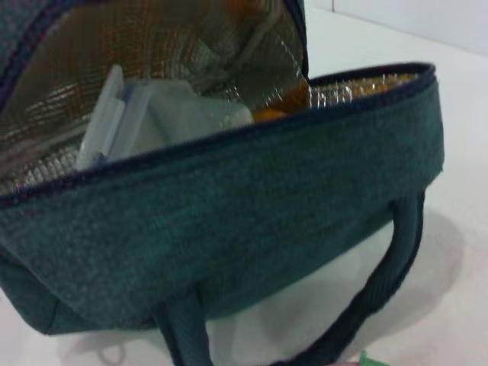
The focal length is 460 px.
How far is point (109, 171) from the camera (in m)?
0.153
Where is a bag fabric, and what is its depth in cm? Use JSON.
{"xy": [170, 239], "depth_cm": 16.4}
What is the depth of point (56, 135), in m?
0.302
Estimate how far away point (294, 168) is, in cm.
16.6
